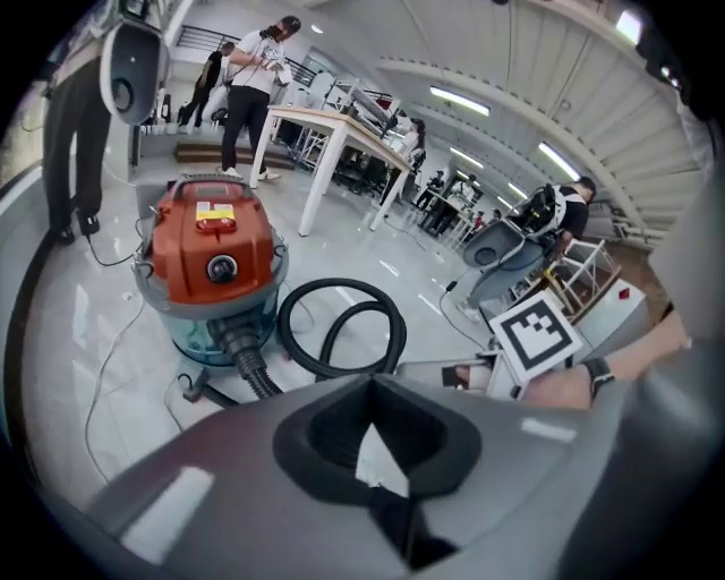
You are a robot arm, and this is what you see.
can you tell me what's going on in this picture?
it's a fisheye view of a bright indoor workspace with a shiny floor, a machine with a coiled black hose in the foreground, and several people standing or working around tables.
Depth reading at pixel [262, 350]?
Approximately 46.6 cm.
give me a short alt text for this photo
fisheye view of a busy indoor workspace
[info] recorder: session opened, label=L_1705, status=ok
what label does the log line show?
L_1705
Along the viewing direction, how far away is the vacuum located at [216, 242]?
Approximately 17.4 cm.
